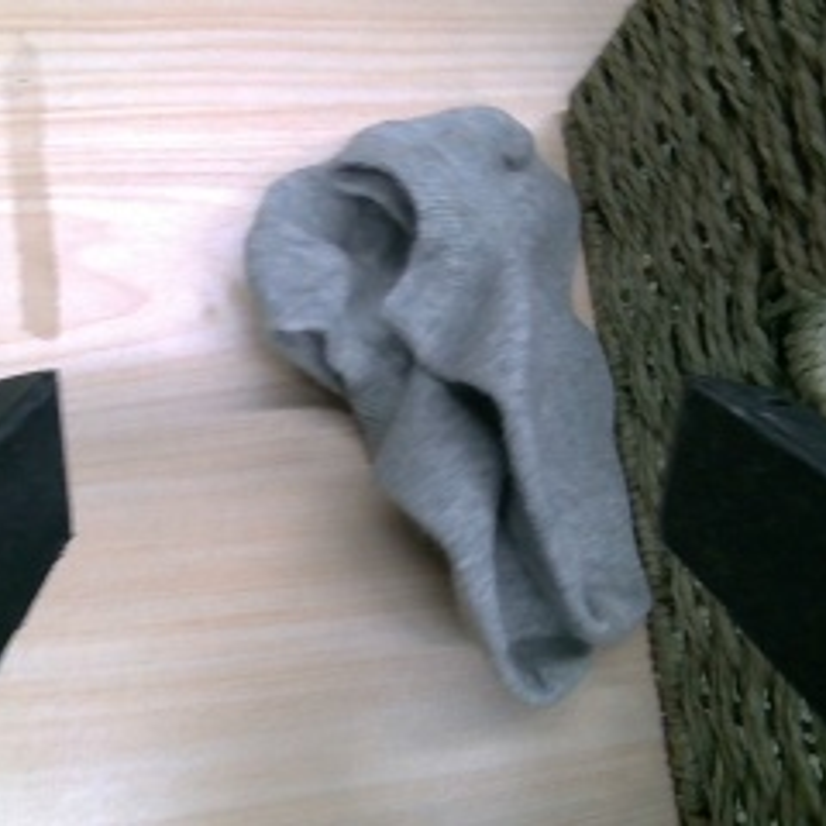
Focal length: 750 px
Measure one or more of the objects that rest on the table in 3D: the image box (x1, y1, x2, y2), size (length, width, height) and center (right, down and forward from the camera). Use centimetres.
gray cloth: [248, 107, 650, 702]; [14.6, 8.9, 3.5]; [2.5, -0.9, 19.4] cm

